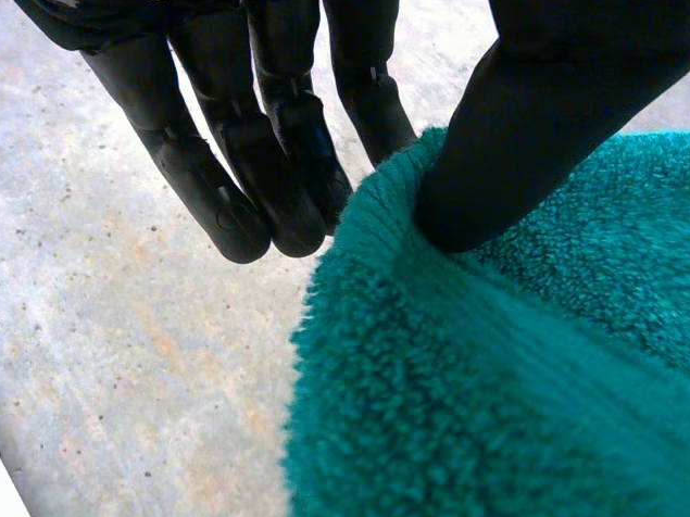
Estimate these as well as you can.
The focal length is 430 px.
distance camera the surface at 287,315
Around 0.57 metres.
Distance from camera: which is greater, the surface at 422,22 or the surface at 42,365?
The surface at 422,22 is the farther one.
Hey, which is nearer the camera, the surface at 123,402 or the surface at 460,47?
The closer one is the surface at 123,402.
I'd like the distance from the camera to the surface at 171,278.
Looks like 0.58 metres.
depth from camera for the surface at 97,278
Estimated at 0.57 metres.
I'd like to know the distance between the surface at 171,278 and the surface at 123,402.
Around 0.17 metres, point to point.
